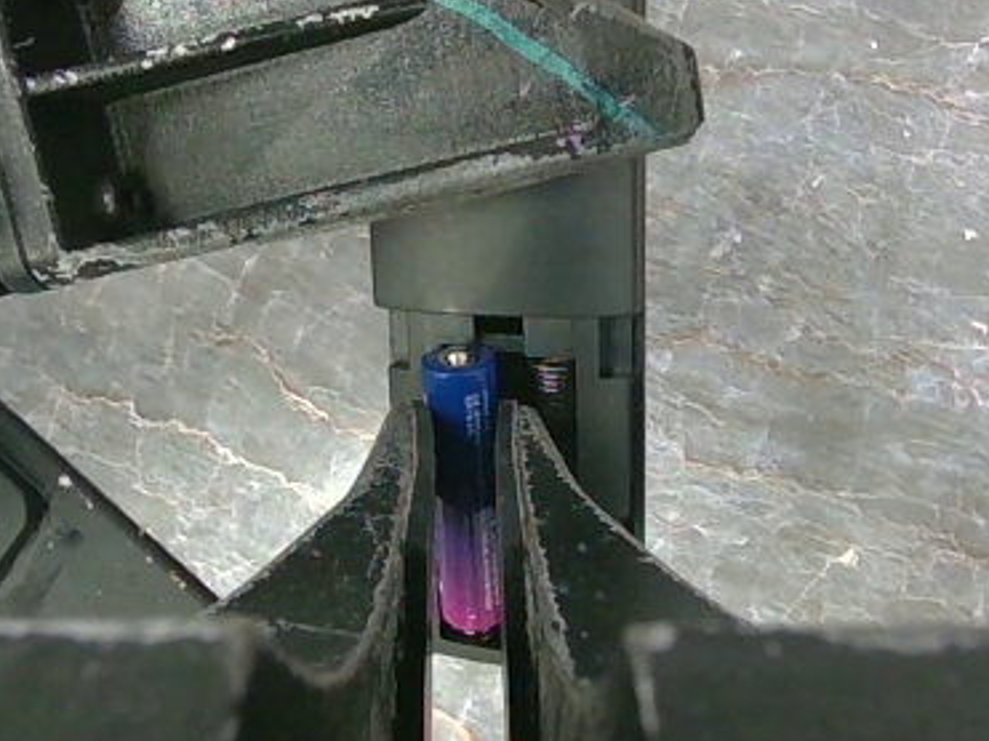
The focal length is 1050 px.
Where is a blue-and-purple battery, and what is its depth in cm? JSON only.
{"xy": [459, 371], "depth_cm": 14.2}
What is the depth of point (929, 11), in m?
0.31
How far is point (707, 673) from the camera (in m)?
0.04
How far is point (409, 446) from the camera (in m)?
0.13
